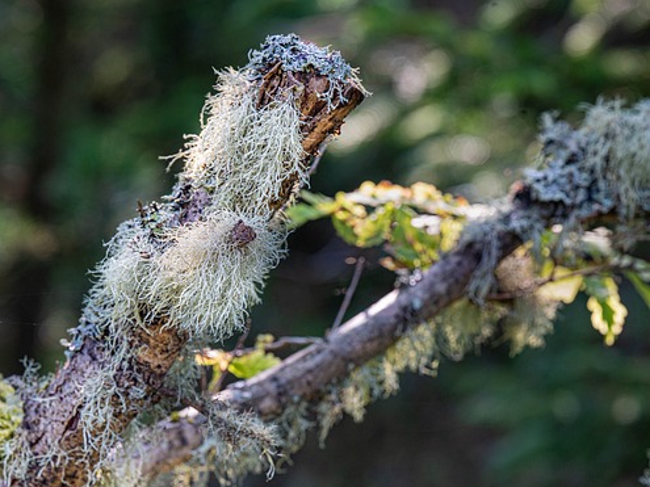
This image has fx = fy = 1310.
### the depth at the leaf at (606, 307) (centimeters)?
94.7 cm

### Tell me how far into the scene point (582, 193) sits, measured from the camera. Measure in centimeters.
92.2 cm

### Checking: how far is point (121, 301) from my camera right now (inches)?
28.2 in

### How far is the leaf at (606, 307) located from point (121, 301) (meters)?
0.402 m

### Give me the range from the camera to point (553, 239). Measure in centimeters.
93.8 cm

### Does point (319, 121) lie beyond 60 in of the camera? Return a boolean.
False

